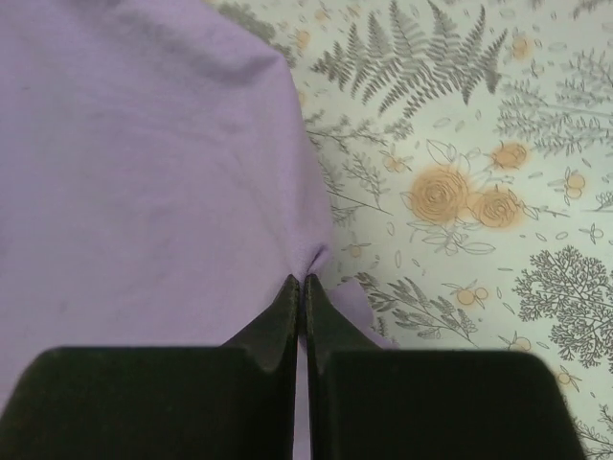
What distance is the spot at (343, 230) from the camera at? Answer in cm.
31.3 centimeters
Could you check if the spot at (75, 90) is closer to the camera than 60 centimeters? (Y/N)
Y
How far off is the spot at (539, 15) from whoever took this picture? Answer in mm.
271 millimeters
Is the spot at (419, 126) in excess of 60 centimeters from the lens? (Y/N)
N
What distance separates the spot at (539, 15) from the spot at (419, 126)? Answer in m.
0.112 meters
